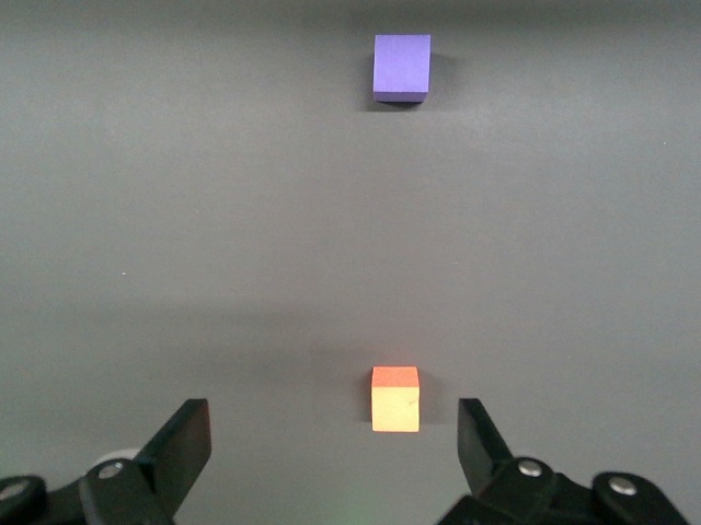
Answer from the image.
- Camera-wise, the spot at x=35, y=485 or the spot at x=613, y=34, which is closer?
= spot at x=35, y=485
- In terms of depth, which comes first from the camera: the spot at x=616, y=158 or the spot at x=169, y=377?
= spot at x=616, y=158
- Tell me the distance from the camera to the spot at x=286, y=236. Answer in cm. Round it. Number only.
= 57
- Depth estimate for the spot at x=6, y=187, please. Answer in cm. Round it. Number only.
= 59
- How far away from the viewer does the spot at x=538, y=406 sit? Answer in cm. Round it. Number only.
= 59
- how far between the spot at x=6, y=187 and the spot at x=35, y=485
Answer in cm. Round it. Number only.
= 66
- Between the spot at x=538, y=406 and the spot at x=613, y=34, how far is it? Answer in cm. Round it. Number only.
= 48
